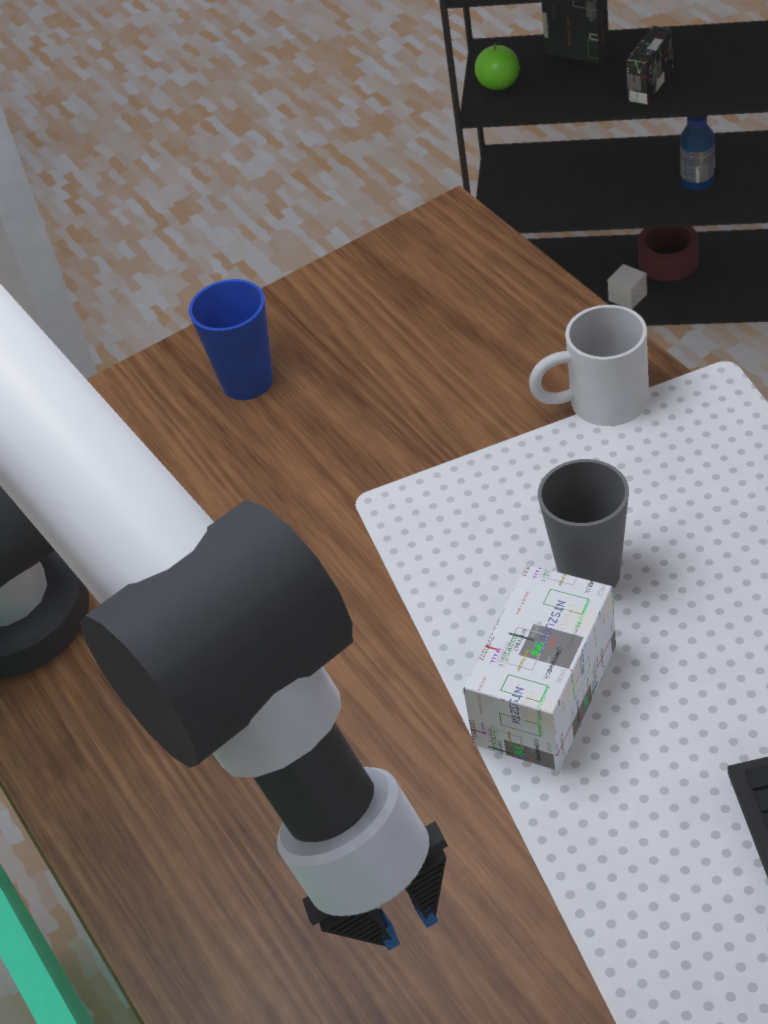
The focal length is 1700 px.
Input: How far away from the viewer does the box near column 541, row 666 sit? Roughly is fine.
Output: ~1.2 meters.
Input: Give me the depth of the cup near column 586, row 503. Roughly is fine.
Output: ~1.3 meters.
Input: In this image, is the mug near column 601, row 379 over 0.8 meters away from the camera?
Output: Yes.
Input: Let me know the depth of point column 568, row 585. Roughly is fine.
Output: ~1.3 meters.
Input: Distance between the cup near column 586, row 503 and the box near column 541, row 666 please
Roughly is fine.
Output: ~0.2 meters.
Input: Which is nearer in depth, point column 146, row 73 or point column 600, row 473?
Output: Point column 600, row 473.
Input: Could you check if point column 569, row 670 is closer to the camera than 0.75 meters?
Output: No.
